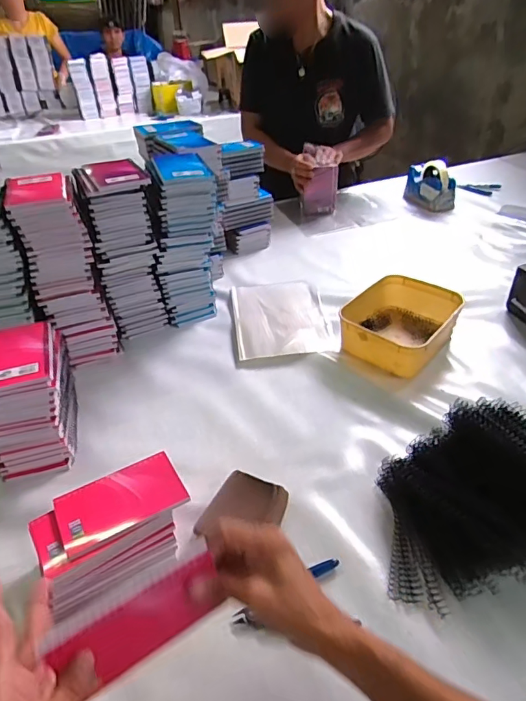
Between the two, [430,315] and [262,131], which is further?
[262,131]

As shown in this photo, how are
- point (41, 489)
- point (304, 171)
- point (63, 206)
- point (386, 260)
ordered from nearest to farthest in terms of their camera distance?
point (41, 489), point (63, 206), point (386, 260), point (304, 171)

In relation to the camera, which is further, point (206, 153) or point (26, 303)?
point (206, 153)

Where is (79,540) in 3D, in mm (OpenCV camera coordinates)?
(-187, 193, 472)

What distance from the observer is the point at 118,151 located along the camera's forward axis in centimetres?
240.4

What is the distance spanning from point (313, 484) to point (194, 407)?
23.3 cm

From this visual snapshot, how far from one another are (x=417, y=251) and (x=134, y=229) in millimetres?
727

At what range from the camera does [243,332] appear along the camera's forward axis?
0.864 metres

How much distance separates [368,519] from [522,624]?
17.2 centimetres

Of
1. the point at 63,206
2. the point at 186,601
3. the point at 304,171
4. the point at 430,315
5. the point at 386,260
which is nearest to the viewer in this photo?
the point at 186,601

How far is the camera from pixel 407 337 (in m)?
0.831

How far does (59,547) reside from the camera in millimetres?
468

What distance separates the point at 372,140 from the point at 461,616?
4.662 ft

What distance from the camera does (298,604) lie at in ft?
1.134

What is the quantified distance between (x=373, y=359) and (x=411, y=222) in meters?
0.659

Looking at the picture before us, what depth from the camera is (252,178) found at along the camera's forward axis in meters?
1.106

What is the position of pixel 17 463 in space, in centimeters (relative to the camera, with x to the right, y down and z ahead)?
(-32.3, 14.9, 61.1)

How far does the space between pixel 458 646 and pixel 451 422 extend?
0.227 m

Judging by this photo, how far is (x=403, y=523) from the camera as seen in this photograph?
0.519 m

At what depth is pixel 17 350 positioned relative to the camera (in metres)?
0.602

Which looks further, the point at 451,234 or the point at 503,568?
the point at 451,234

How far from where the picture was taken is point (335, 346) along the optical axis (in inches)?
31.95

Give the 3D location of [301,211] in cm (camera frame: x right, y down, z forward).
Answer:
(11.4, -41.0, 136.8)
